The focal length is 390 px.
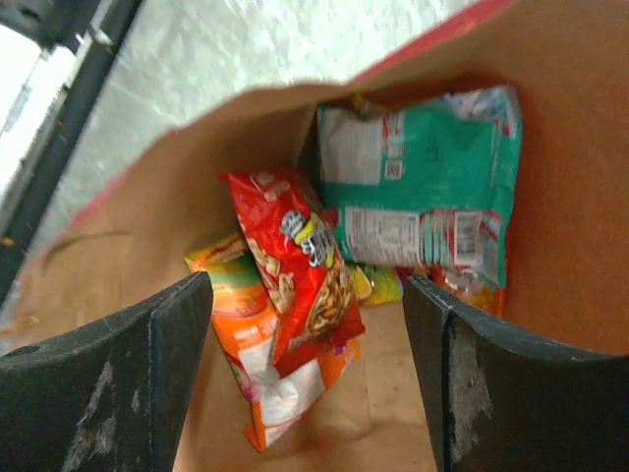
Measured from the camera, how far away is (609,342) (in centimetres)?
21.5

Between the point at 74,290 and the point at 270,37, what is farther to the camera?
the point at 270,37

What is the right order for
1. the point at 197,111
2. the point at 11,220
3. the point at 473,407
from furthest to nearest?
1. the point at 197,111
2. the point at 11,220
3. the point at 473,407

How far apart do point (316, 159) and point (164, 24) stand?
0.155m

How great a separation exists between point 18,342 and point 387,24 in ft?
1.312

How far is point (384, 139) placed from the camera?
0.889 ft

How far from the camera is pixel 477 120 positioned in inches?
9.66

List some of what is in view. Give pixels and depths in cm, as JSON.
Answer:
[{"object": "red packet", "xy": [300, 265], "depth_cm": 23.0}, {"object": "orange packet", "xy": [257, 369], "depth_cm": 26.1}, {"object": "teal packet", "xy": [424, 197], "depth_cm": 26.0}]

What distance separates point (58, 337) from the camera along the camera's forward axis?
3.36 inches

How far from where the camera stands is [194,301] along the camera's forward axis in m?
0.127

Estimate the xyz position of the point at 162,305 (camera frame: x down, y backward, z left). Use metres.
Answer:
(0.020, -0.105, 0.044)

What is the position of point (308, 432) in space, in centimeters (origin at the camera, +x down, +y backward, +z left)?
(15.8, -30.5, 1.1)

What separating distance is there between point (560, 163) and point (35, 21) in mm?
331

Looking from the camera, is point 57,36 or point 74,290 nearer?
point 74,290

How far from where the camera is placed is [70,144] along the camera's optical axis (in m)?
0.259

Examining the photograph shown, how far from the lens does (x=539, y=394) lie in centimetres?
5.7

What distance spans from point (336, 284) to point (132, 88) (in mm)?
201

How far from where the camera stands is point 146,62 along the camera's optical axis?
27.9cm
